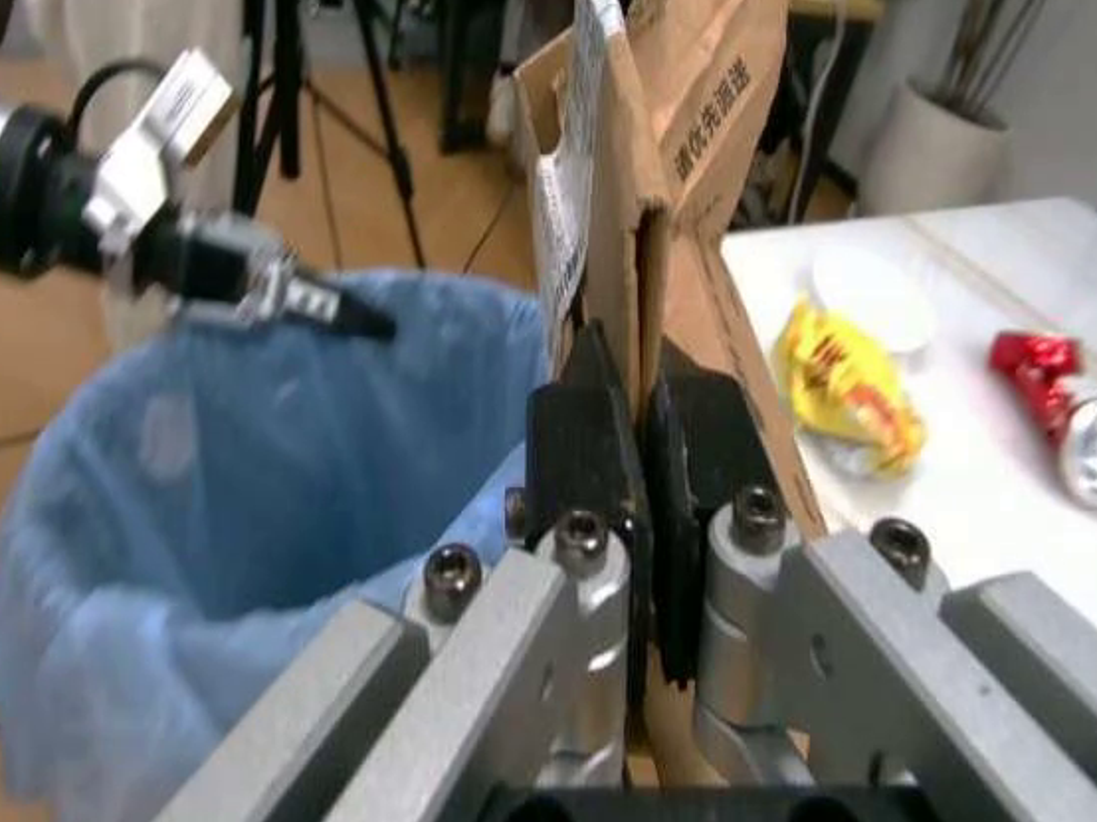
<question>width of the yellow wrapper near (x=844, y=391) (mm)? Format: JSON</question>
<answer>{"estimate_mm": 63}</answer>
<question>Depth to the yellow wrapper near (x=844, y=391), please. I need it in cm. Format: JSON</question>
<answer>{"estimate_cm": 38.8}</answer>
